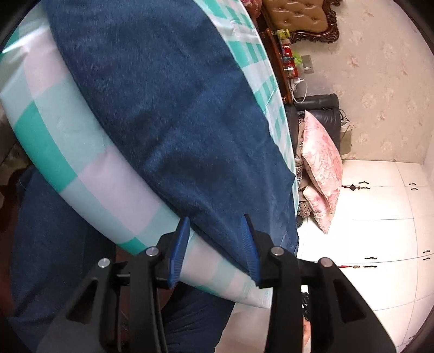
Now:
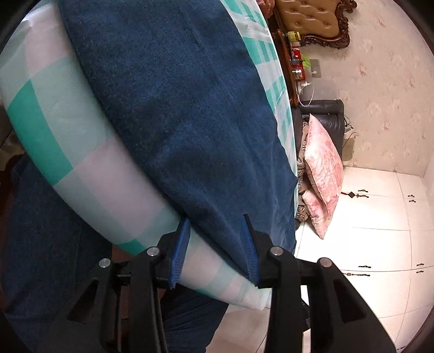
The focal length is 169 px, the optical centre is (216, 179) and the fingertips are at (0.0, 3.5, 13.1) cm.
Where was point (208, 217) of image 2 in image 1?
[201, 214]
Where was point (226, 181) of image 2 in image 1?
[219, 181]
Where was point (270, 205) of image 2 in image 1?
[267, 203]
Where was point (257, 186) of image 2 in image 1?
[251, 185]
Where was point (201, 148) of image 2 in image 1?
[191, 151]
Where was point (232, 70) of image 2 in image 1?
[218, 75]
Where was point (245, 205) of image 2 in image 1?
[241, 204]
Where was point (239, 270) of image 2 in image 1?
[240, 268]
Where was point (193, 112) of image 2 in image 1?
[181, 119]
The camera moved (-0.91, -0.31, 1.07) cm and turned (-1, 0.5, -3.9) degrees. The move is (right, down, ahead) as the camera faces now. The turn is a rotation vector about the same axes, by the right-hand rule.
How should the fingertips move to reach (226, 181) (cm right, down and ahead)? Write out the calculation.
Match in image 1: (219, 181)
Lens distortion: small
Without the rotation = (219, 181) rotated by (1, -0.5, 3.9) degrees = (217, 178)
Shift in x = 217 - 226 = -9 px, too small to triangulate
Estimated depth ≈ 16.2 cm
Right of the camera = (x - centre x) · depth / focal length = (226 - 216) · 16.2 / 169 = 1.0 cm
Down from the camera = (y - centre y) · depth / focal length = (181 - 179) · 16.2 / 169 = 0.2 cm
From the fingertips = (right, down, depth) - fingertips = (1.0, 0.2, 16.2) - (0.0, 3.5, 13.1) = (1.0, -3.3, 3.1) cm
Between the fingers? no
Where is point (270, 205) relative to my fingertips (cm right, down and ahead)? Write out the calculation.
Match in image 1: (267, 203)
Lens distortion: small
Without the rotation = (267, 203) rotated by (1, -0.5, 3.9) degrees = (264, 203)
Shift in x = 264 - 270 = -6 px, too small to triangulate
Estimated depth ≈ 27.3 cm
Right of the camera ≈ 9.2 cm
Down from the camera ≈ 4.5 cm
From the fingertips = (right, down, depth) - fingertips = (9.2, 4.5, 27.3) - (0.0, 3.5, 13.1) = (9.2, 1.0, 14.2) cm
Between the fingers? no
